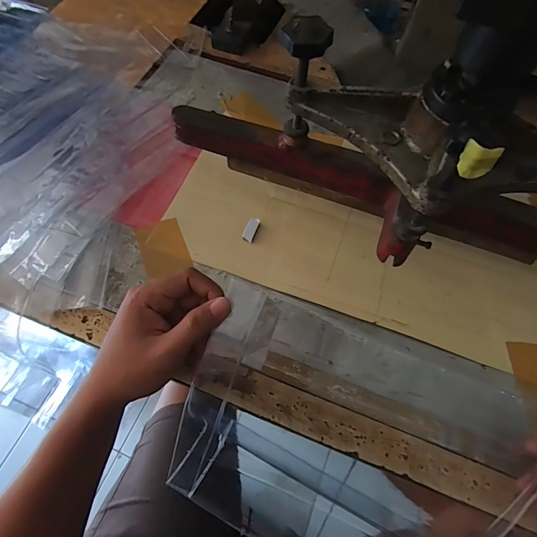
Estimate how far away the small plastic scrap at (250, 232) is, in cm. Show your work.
Edge pixels: (256, 218), (245, 241)
True size ≈ 2.8 cm
Size in the image = sqrt((256 - 245)^2 + (241 - 218)^2) = 25 px
Focal length ≈ 350 px
Depth = focal length * true size / size in the image = 350 * 2.8 / 25 = 39.2 cm
